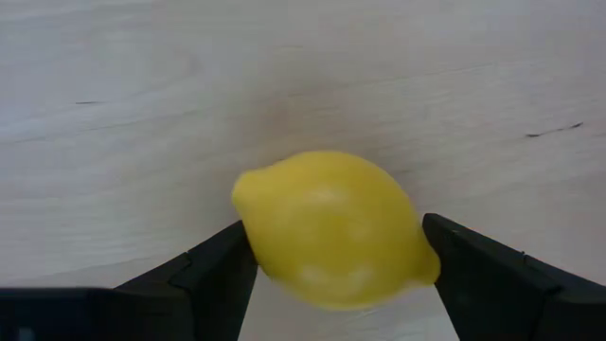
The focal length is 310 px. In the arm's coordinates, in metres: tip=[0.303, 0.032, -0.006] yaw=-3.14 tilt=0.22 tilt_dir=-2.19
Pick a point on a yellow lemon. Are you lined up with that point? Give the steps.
Yellow lemon: at (331, 227)
Spot straight below the gripper: (334, 226)
Gap right in the picture ≈ -0.008 m
Gap up in the picture ≈ 0.012 m
Picture right, in the arm's axes = (cos(yaw), sin(yaw)) = (cos(-3.14), sin(-3.14)) = (-1.000, -0.002)
Picture up, in the arm's axes = (-sin(yaw), cos(yaw)) = (0.002, -1.000)
Move = gap right × picture right + gap up × picture up = -0.008 × (-1.000, -0.002) + 0.012 × (0.002, -1.000) = (0.008, -0.012) m
New position = tip + move = (0.303, 0.032) + (0.008, -0.012) = (0.311, 0.020) m
Distance to move = √(0.008² + (-0.012)²) = 0.014 m
Lined up (within 0.02 m)? 0.014 < 0.02, so yes
